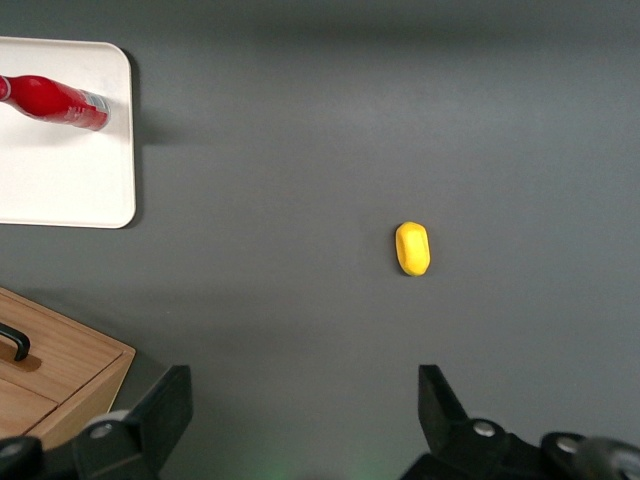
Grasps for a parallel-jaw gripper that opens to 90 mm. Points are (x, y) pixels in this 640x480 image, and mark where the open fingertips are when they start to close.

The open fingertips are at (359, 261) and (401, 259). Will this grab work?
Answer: No

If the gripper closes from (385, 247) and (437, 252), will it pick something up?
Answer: Yes

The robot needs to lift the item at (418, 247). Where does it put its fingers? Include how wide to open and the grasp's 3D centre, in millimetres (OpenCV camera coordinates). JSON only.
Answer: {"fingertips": [[390, 248], [432, 245]], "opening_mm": 64, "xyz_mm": [131, 11, 585]}

